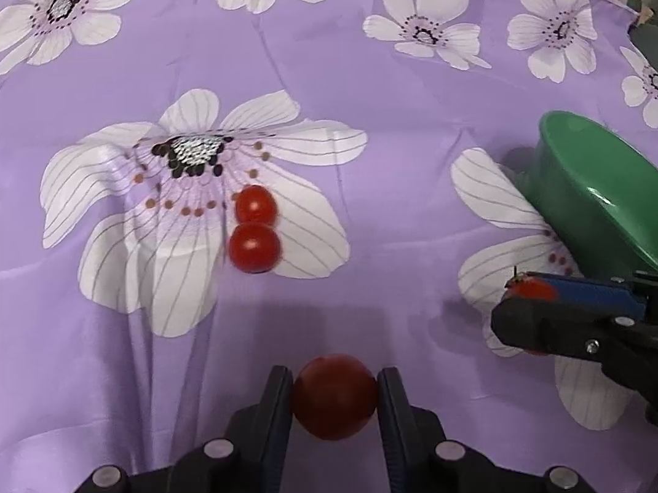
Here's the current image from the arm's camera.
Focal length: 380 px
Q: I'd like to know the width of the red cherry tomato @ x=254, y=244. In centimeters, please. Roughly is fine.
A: The red cherry tomato @ x=254, y=244 is approximately 3 centimeters in width.
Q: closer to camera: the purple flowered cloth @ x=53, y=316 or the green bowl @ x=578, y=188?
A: Comparing how far the purple flowered cloth @ x=53, y=316 and the green bowl @ x=578, y=188 are from the camera, the nearer is the purple flowered cloth.
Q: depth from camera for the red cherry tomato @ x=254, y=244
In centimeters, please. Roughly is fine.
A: The red cherry tomato @ x=254, y=244 sits 19 centimeters from the camera.
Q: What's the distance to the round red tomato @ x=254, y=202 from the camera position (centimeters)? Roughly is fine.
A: The camera is separated from the round red tomato @ x=254, y=202 by 21 centimeters.
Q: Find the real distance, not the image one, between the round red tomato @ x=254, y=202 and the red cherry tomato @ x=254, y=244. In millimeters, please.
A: A string stretched from the round red tomato @ x=254, y=202 to the red cherry tomato @ x=254, y=244 would measure 30 millimeters.
